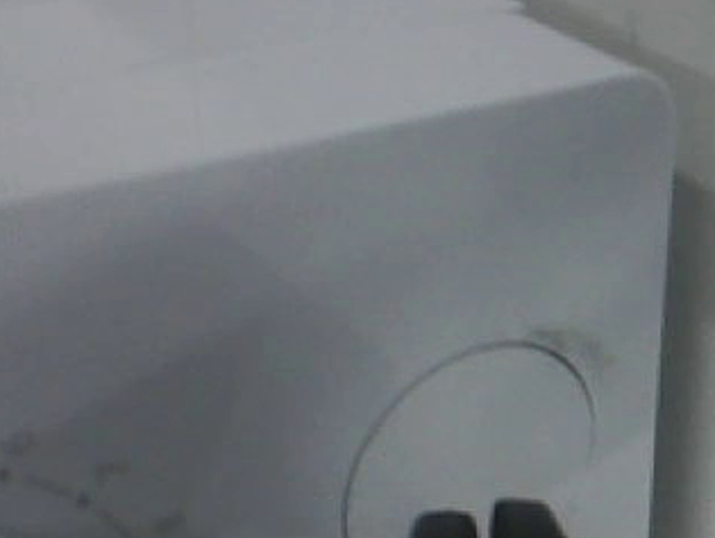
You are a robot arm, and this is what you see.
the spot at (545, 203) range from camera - 5 in
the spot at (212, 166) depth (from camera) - 4 in
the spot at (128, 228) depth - 4 in
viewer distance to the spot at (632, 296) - 5 in
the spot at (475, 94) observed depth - 5 in
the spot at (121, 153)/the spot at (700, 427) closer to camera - the spot at (121, 153)
